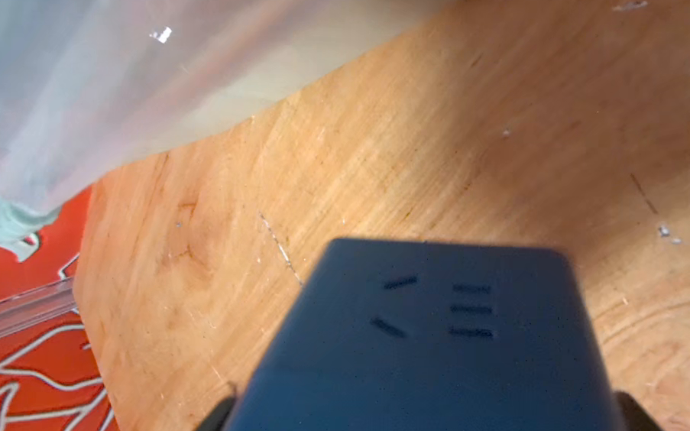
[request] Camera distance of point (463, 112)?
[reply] Roughly 6.4 inches
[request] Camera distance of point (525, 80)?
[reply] Roughly 5.6 inches
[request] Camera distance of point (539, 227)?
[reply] Roughly 6.0 inches
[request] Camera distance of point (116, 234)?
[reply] Roughly 21.3 inches
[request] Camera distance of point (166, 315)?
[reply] Roughly 18.6 inches
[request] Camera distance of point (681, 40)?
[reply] Roughly 4.2 inches
